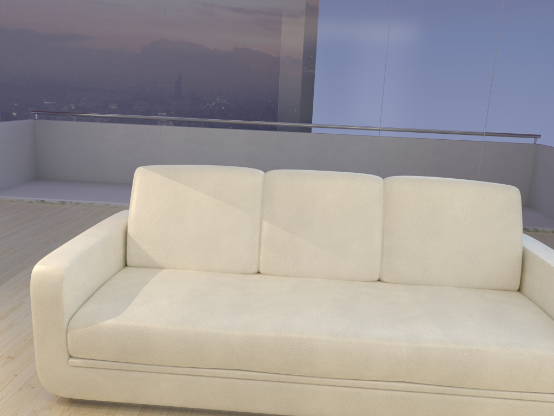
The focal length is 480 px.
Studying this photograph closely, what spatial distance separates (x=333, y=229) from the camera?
2230mm

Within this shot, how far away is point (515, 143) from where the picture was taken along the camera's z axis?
460 cm

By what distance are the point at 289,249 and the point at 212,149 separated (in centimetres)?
387

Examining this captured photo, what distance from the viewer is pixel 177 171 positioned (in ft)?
7.61

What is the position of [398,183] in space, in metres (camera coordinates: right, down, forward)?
(0.58, -0.12, 2.28)

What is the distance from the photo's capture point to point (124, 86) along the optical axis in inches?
354

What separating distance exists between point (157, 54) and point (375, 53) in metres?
5.94

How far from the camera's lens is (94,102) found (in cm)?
874

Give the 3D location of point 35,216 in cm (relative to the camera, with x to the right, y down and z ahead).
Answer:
(-226, 8, 450)

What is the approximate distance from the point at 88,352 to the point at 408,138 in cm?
368

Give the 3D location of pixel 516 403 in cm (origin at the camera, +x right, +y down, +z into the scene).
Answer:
(87, 71, 174)

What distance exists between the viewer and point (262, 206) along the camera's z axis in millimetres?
2306

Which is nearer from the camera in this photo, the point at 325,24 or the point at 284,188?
the point at 284,188

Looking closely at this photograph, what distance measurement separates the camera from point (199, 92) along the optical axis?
9.94 meters

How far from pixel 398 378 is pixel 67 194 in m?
4.57

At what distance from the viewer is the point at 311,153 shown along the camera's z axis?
15.6ft

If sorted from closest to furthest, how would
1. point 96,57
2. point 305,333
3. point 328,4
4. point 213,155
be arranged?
point 305,333, point 328,4, point 213,155, point 96,57

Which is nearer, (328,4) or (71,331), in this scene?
(71,331)

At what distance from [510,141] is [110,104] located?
698cm

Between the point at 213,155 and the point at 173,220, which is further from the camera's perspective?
the point at 213,155

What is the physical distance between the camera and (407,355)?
5.65 feet

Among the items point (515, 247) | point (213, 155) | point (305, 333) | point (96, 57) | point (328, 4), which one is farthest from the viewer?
point (96, 57)

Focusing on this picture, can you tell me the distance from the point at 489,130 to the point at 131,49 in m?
6.81
